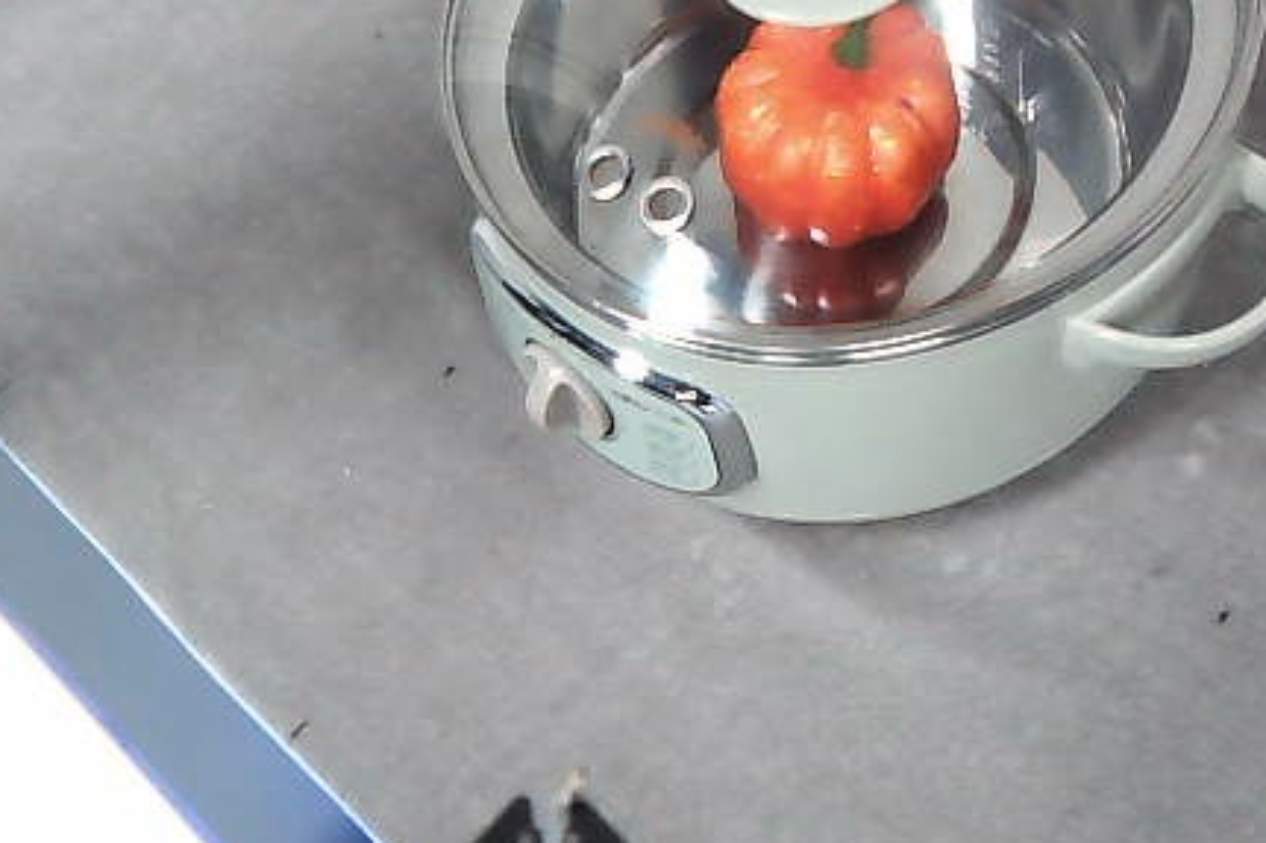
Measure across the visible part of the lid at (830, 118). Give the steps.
True size ≈ 22.6 cm
Endpoints: (450, 118), (1235, 118)
Size in the image = 1235 - 450 = 785 px
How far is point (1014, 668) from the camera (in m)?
0.452
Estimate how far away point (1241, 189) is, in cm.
37.3
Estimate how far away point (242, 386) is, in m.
0.560
